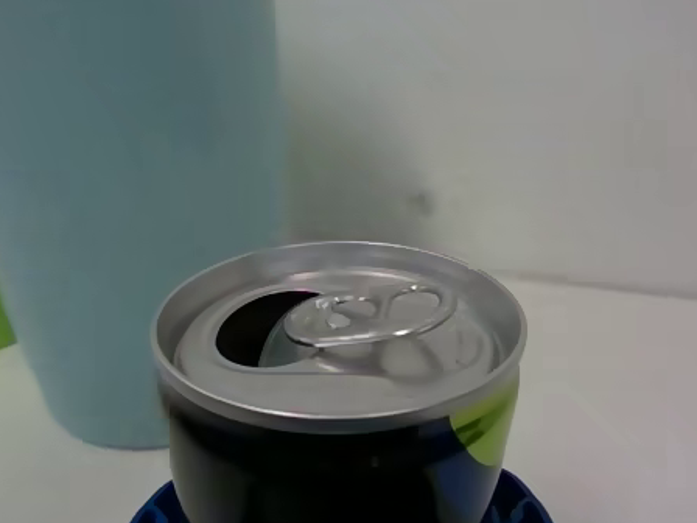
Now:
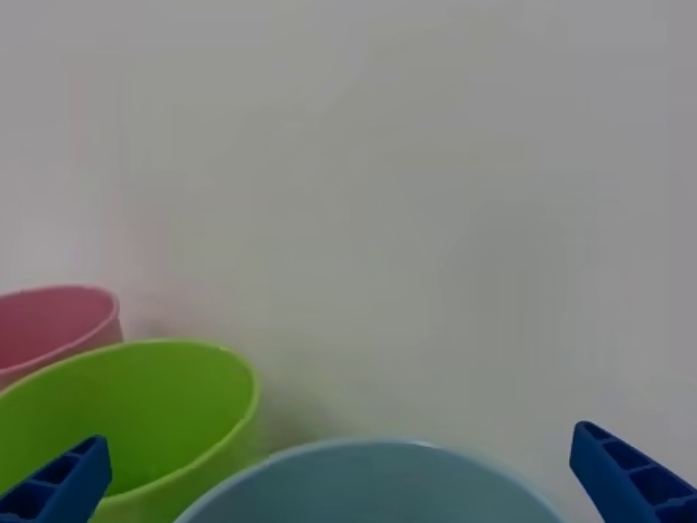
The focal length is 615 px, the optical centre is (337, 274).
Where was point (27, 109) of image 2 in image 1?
out of view
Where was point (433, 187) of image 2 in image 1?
out of view
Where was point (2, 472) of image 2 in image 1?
out of view
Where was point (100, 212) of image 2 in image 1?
out of view
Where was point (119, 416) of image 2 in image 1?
out of view
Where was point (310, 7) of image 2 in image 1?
out of view
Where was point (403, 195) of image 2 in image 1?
out of view
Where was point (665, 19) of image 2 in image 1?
out of view
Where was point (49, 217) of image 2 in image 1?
out of view
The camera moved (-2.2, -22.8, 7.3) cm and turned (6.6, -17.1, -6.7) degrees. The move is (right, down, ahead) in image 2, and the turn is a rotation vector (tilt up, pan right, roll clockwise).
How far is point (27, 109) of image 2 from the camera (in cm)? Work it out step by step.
Match in image 1: out of view, so can't triangulate
Depth ≈ 54.9 cm
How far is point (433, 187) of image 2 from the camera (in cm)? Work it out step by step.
Match in image 1: out of view, so can't triangulate
Depth ≈ 31.0 cm
